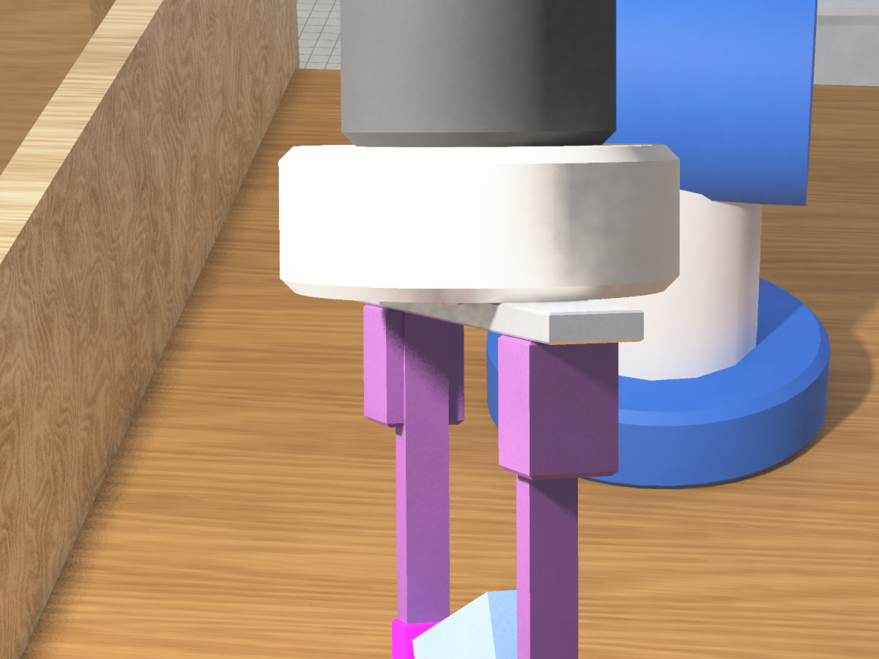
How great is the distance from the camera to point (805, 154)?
3.217 ft

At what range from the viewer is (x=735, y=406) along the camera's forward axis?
1.028m

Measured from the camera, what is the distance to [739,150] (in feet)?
3.227

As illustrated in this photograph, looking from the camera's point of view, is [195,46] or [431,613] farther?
[195,46]

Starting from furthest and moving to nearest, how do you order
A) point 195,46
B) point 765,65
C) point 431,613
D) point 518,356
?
point 195,46
point 765,65
point 431,613
point 518,356

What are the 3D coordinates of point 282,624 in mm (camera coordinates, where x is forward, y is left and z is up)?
(963, 57, -107)

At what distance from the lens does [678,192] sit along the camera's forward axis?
1.782ft

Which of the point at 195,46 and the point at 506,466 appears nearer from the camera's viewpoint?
the point at 506,466

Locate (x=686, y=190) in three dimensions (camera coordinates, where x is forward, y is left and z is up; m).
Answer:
(1.008, -0.094, 0.053)

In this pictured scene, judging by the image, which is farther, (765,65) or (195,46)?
(195,46)

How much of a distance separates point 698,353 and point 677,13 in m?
0.143

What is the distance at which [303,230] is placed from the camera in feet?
1.741

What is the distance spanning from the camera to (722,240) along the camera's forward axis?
1025 mm

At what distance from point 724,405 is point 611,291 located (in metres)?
0.513

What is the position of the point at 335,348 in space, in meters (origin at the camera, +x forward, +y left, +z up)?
(1.149, 0.045, -0.008)

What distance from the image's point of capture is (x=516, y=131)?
0.523 metres

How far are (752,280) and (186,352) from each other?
255 millimetres

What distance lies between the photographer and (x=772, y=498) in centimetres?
103.3

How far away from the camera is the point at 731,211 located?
1021mm

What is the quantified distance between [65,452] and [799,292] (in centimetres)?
36.2

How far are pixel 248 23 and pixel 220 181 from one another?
95 millimetres

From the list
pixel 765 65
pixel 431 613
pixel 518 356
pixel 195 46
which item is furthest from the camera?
pixel 195 46

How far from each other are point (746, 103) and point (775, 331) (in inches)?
5.43
